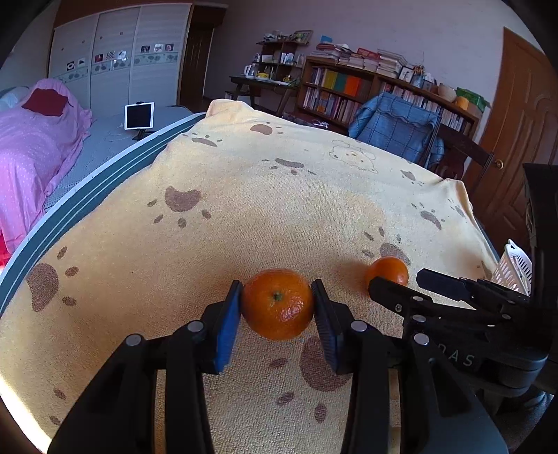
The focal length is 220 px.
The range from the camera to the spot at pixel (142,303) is 123 mm.
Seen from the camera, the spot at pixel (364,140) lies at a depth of 1278 mm.
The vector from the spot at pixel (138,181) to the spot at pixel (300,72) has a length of 2502 mm.
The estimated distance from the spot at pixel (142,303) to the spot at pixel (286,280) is 104 mm.
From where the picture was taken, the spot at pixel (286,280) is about 106 mm away.
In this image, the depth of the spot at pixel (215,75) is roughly 3693 mm.
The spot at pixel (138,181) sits 198 mm from the camera.
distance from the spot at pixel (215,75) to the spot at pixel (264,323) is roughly 5180 mm
